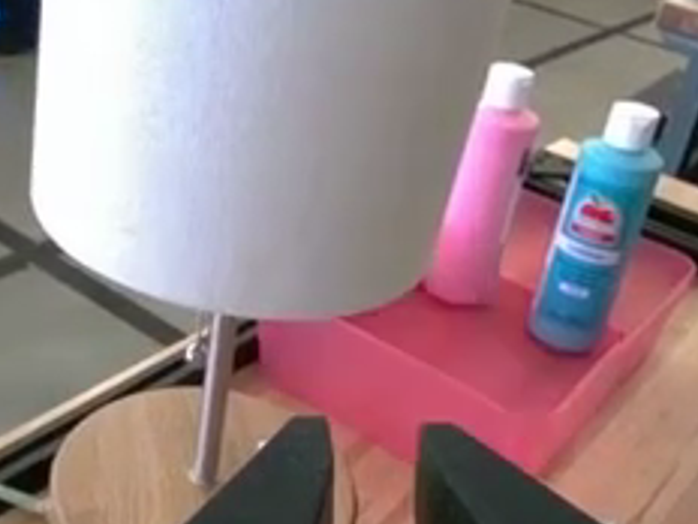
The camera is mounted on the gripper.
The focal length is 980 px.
Find the real distance, not the image one, between the spot at (133, 106) and the spot at (145, 67). Roughly is fine.
Answer:
Looks like 13 millimeters.
Which of these is closer to the viewer: the spot at (133, 106) or the spot at (558, 79)?
Answer:
Going with the spot at (133, 106).
Does the gap between the lens and the spot at (582, 474) exceed 720 millimeters? Answer yes or no.
Answer:
No.
Based on this photo, what's the distance between the spot at (696, 158) and the spot at (558, 79)? Roughly is fine.
Answer:
My estimate is 2040 millimeters.
Check if the spot at (145, 67) is closer to camera than the spot at (696, 158). Answer yes or no.
Answer:
Yes.
Is the distance from the camera to the spot at (22, 492) smaller than the distance from the camera to the spot at (266, 134)? Answer yes or no.
Answer:
No.
How far from the spot at (266, 134) is the spot at (22, 492)? Roughly is fine.
Answer:
Approximately 241 millimeters.
